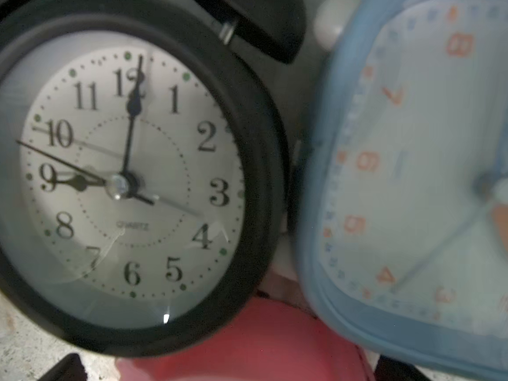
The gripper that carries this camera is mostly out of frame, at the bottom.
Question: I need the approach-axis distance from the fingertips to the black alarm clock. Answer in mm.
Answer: 8

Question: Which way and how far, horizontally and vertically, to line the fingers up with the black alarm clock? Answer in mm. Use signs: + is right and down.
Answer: (-27, -65)

